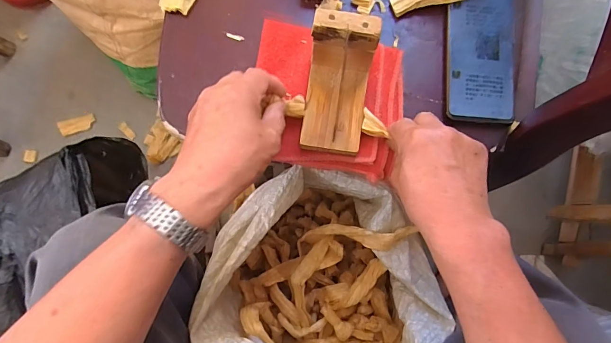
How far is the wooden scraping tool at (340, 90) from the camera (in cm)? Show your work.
Opposite edges: (349, 12), (327, 151)
Actual size across the line of sight: about 13.3 cm
Size in pixels = sqrt((349 - 327)^2 + (151 - 12)^2) = 141 px
Focal length: about 360 px
Depth = focal length * actual size / size in pixels = 360 * 13.3 / 141 = 34.0 cm
